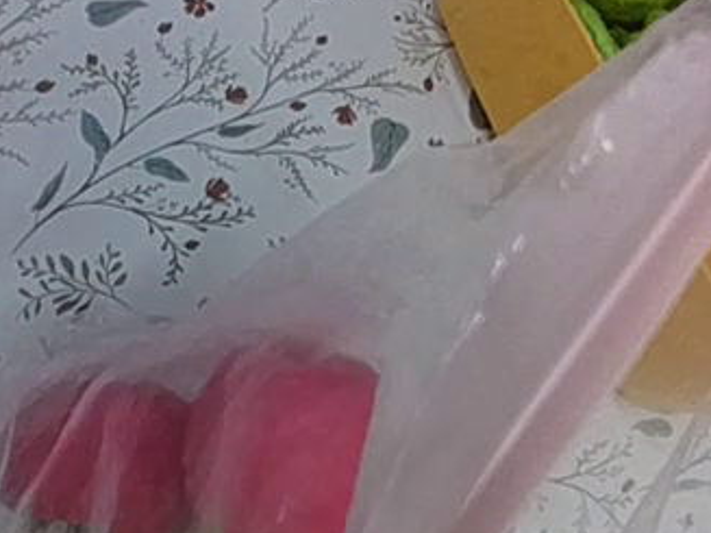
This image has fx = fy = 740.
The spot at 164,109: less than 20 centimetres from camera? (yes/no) No.
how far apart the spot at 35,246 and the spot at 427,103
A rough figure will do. Approx. 21 centimetres.
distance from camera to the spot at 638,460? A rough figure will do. Approx. 36 centimetres.
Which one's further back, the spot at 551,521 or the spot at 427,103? The spot at 427,103.
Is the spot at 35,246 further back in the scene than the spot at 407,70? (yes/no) No.
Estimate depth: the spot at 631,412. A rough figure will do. Approx. 36 centimetres.
